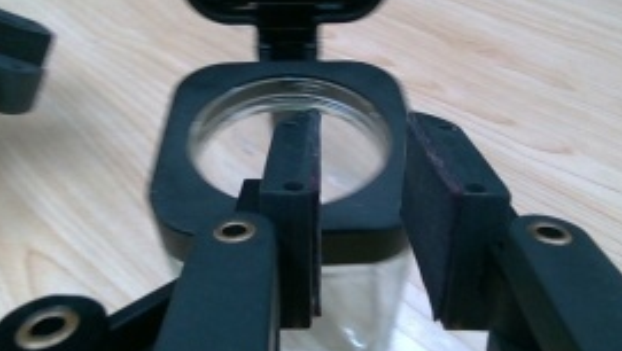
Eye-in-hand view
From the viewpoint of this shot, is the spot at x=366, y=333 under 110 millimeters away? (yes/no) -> No.
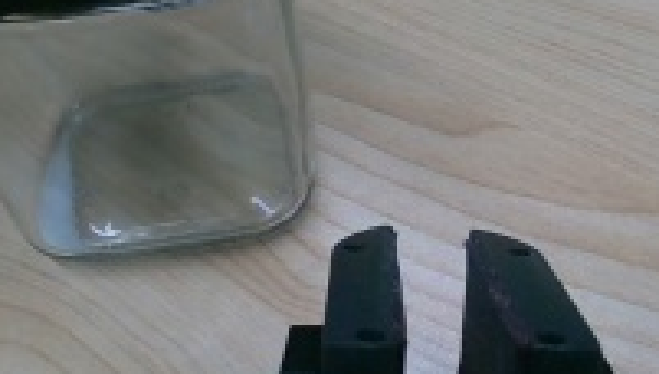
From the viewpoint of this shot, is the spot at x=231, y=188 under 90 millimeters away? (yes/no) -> No.
